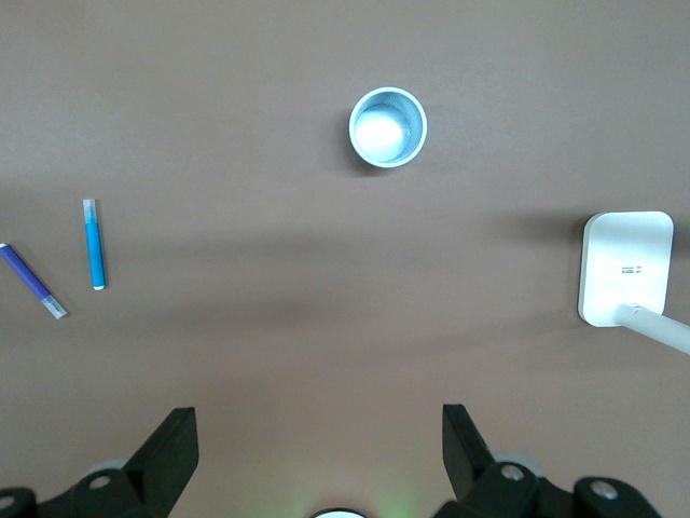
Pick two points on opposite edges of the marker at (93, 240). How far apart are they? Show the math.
Physical span ≈ 13.2 cm
Edges: (88, 199), (99, 290)
Span in the image = √((99 − 88)² + (290 − 199)²) = 92 px
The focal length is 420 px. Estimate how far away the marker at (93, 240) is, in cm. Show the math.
Distance = focal length × physical span / span in the image = 420 × 13.2 / 92 = 60.3 cm
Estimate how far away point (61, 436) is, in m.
0.67
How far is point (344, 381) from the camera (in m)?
0.65
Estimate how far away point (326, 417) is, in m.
0.66
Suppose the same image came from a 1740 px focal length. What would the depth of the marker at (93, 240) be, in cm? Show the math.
Distance = focal length × physical span / span in the image = 1740 × 13.2 / 92 = 249.7 cm
